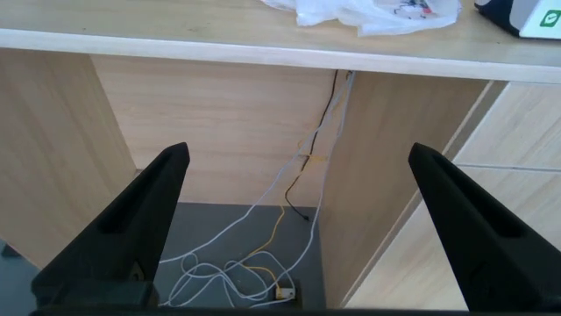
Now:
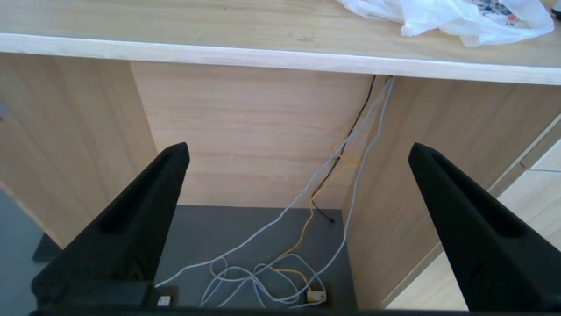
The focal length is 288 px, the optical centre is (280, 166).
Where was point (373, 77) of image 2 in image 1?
[336, 72]
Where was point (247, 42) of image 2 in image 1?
[129, 32]
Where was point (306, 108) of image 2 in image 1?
[271, 104]
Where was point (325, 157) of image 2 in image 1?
[292, 154]
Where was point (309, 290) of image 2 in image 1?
[278, 287]
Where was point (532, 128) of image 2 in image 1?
[452, 122]
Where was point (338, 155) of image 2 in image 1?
[308, 152]
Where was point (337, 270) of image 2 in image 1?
[307, 268]
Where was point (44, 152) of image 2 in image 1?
out of view
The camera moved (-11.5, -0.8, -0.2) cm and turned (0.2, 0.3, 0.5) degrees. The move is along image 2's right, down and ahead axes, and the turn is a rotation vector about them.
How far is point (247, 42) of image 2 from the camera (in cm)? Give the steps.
In image 1: (129, 32)
Lens distortion: small
With the camera's turn undone = (129, 32) rotated by (-0.2, -0.3, -0.5) degrees = (126, 34)
Disparity in x = 126 - 247 = -121 px
Pixels from centre = 126 - 280 = -154 px
Depth = (focal length * move right - pixels from centre * move ahead) / disparity = (288 * (-11.5) - (-154) * (-0.2)) / (-121) = (-3312 - 30.8) / (-121) = -3342.8 / (-121) = 27.6 cm
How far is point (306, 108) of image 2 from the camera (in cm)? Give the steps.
In image 1: (271, 104)
Lens distortion: small
With the camera's turn undone = (271, 104) rotated by (-0.2, -0.3, -0.5) degrees = (269, 105)
Disparity in x = 269 - 306 = -37 px
Pixels from centre = 269 - 280 = -11 px
Depth = (focal length * move right - pixels from centre * move ahead) / disparity = (288 * (-11.5) - (-11) * (-0.2)) / (-37) = (-3312 - 2.2) / (-37) = -3314.2 / (-37) = 89.6 cm
